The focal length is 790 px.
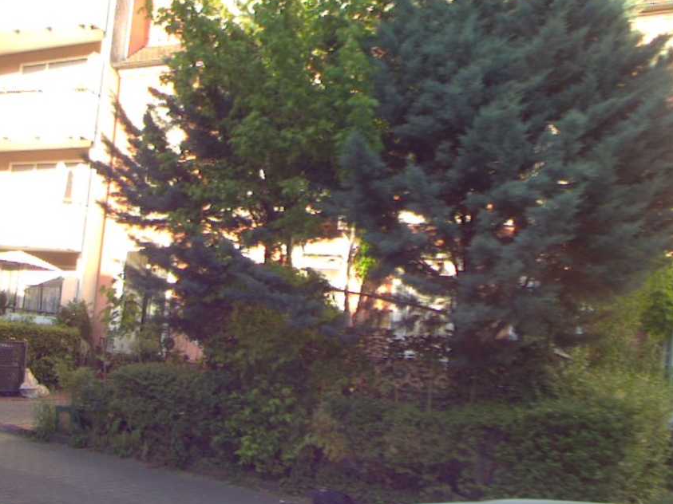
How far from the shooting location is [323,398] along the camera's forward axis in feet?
30.3

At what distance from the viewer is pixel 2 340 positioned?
1610cm

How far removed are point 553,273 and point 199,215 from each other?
12.7ft

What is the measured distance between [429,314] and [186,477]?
11.5 feet

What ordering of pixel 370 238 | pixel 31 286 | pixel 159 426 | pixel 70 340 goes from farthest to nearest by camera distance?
pixel 31 286
pixel 70 340
pixel 159 426
pixel 370 238

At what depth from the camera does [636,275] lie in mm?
7654

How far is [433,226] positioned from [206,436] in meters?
3.98

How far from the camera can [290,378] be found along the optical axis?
8973mm

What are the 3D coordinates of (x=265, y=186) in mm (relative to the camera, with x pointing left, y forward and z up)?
(831, 9115, 717)

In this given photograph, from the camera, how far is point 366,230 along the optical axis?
7.69 meters

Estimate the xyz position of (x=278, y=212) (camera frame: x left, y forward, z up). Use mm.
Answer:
(756, 9989, 471)

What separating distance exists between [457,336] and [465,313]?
0.72 m

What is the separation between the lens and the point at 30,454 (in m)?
9.16

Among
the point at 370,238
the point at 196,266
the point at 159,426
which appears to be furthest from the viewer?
the point at 159,426

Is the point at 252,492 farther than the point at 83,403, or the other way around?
the point at 83,403

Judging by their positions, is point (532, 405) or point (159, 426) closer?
point (532, 405)

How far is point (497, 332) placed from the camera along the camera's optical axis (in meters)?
8.84

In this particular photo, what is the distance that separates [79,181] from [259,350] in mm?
12358

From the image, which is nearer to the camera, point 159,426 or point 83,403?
point 159,426

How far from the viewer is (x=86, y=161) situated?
9670 mm

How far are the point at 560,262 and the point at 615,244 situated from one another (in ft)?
2.20

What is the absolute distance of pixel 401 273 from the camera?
7727 millimetres

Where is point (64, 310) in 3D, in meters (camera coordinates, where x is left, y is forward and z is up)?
(6.62, 18.45, -1.32)
